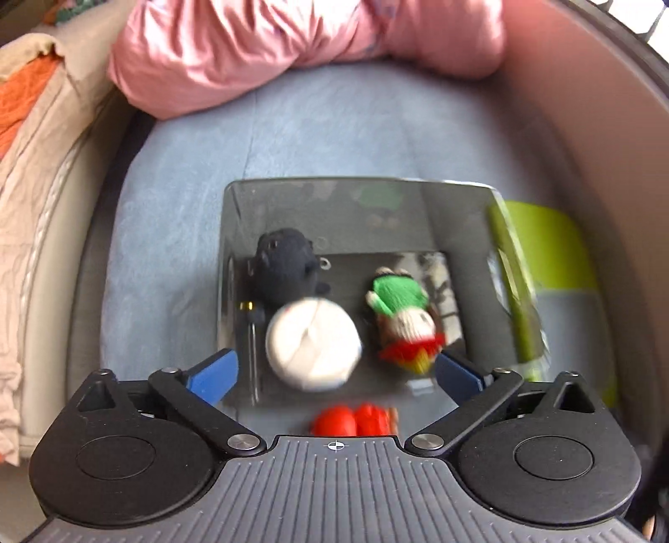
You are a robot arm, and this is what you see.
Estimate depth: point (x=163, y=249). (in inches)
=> 15.4in
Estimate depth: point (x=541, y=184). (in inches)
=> 19.9in
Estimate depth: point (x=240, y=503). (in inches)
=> 1.7in
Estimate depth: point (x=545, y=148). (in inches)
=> 19.6in
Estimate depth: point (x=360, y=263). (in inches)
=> 15.2in
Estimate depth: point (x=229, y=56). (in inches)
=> 16.4in
